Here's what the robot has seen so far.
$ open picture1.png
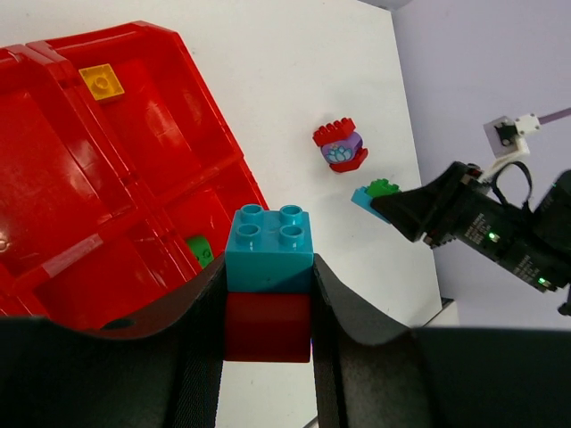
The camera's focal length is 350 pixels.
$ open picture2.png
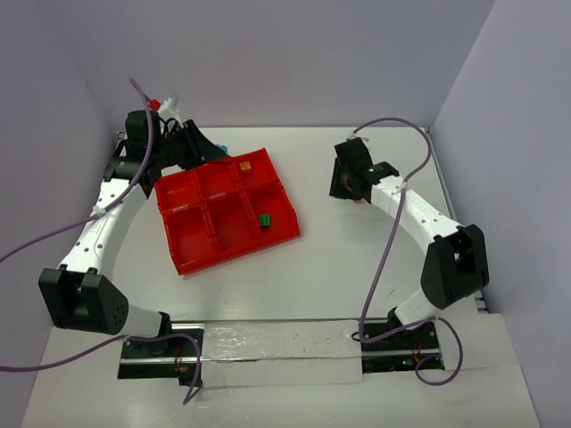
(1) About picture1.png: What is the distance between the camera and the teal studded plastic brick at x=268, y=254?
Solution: Estimated at 4.8 inches.
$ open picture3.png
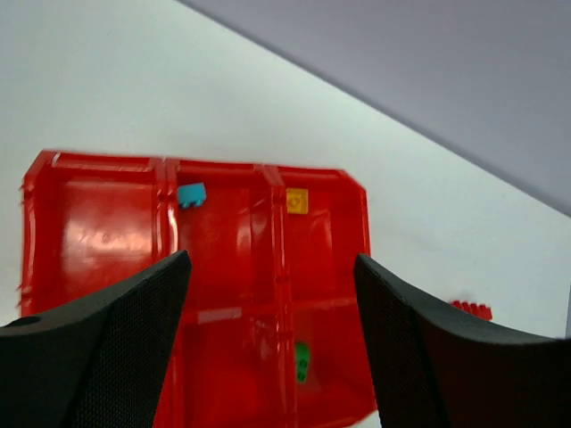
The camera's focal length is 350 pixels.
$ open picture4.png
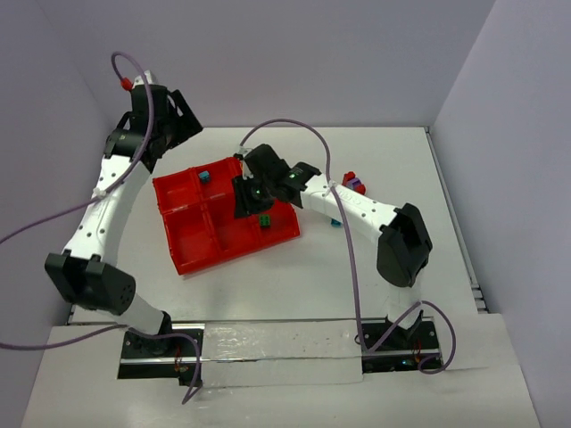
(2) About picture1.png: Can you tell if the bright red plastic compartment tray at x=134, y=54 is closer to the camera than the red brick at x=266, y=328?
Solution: nope
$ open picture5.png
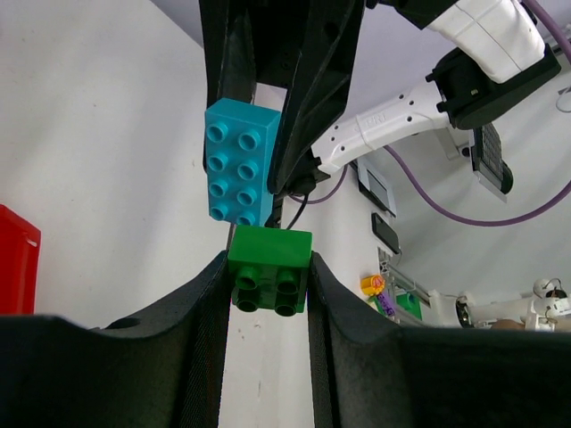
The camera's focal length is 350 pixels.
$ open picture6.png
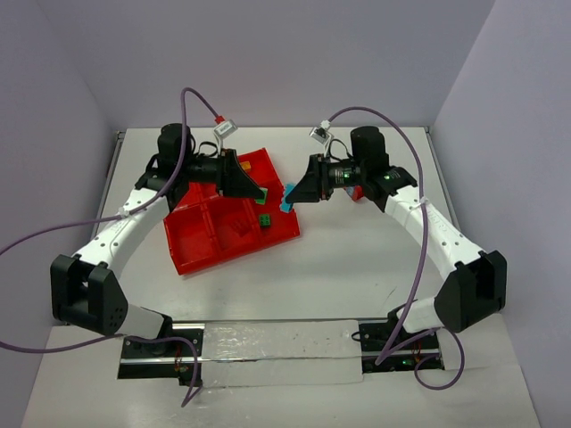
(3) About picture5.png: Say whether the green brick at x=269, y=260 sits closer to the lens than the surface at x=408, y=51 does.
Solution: yep
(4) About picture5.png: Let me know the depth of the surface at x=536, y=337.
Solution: Its depth is about 1.3 inches.
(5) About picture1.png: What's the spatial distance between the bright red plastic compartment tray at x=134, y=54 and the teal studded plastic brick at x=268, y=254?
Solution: It's about 13.9 inches.
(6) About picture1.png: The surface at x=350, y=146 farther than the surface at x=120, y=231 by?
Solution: I'd say 9.9 inches.
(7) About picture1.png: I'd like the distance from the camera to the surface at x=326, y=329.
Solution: That's 3.5 inches.
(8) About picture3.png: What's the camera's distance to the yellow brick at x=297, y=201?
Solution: It's 18.3 inches away.
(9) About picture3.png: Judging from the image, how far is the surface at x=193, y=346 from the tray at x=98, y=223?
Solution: Approximately 7.1 inches.
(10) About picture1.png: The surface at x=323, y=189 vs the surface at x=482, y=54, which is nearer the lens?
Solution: Pretty sure it's the surface at x=323, y=189.
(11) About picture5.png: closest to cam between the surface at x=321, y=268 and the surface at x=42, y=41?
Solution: Pretty sure it's the surface at x=321, y=268.
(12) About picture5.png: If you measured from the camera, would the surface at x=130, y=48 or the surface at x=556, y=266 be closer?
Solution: The surface at x=130, y=48 is nearer.
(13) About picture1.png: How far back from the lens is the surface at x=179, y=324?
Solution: Roughly 2.9 inches.
